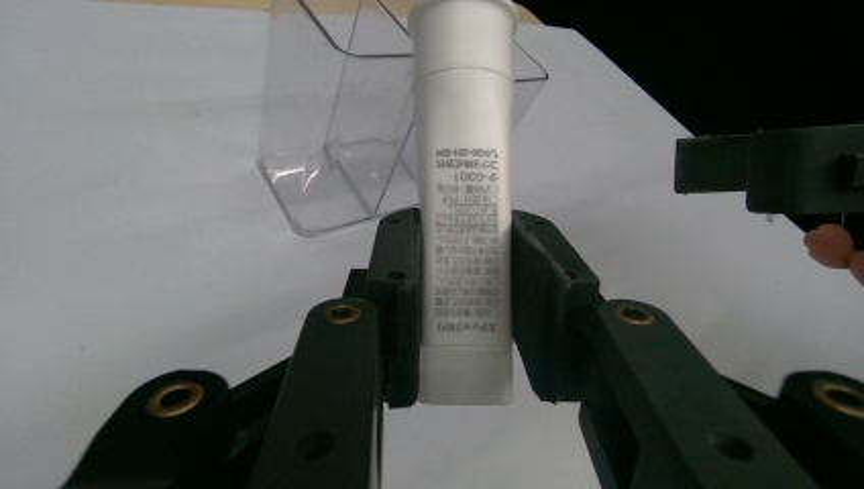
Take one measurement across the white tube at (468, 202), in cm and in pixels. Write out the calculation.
Real size: about 1.9 cm
Edges: (420, 202), (510, 202)
Apparent size = 510 - 420 = 90 px
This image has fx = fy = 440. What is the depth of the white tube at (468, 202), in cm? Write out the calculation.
Depth = focal length * real size / apparent size = 440 * 1.9 / 90 = 9.3 cm
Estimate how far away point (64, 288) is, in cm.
16.7
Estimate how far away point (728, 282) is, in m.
0.34
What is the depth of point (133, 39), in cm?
26.0
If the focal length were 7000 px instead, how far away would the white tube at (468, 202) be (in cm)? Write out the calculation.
Depth = focal length * real size / apparent size = 7000 * 1.9 / 90 = 147.8 cm
